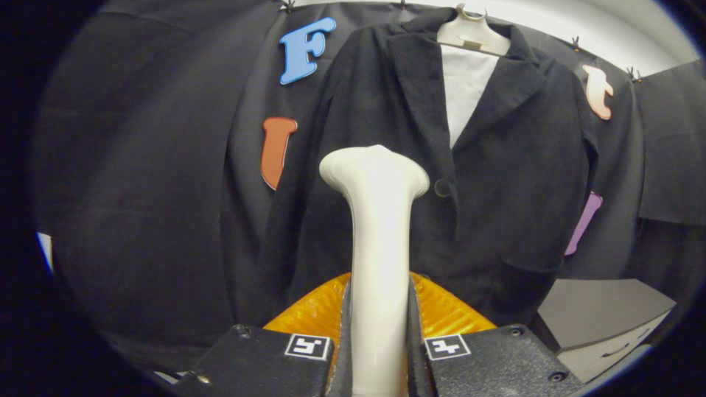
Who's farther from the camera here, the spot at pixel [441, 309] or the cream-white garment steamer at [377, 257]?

cream-white garment steamer at [377, 257]

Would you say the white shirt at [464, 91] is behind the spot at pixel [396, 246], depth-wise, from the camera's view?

Yes.

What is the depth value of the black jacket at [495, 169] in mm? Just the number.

232

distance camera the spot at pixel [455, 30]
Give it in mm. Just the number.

257

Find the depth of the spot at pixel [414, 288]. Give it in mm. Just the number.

116

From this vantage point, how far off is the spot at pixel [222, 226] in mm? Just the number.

902

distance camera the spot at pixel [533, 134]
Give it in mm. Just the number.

221

